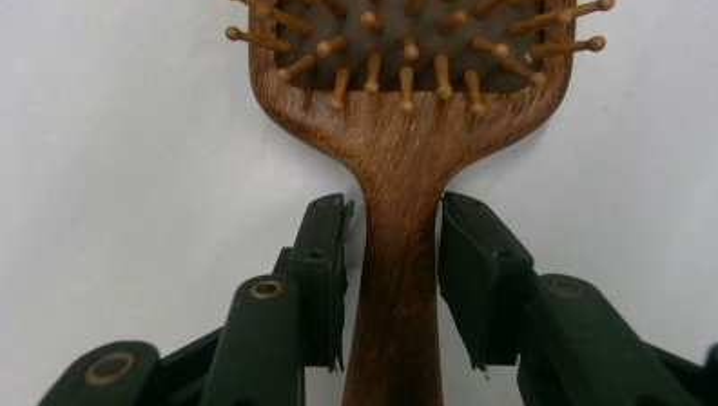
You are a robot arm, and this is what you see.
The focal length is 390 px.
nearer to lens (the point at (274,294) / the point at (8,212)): The point at (274,294)
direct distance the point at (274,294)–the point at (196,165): 67mm
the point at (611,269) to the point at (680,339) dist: 26mm
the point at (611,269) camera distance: 110mm
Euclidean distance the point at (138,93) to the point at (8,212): 56mm
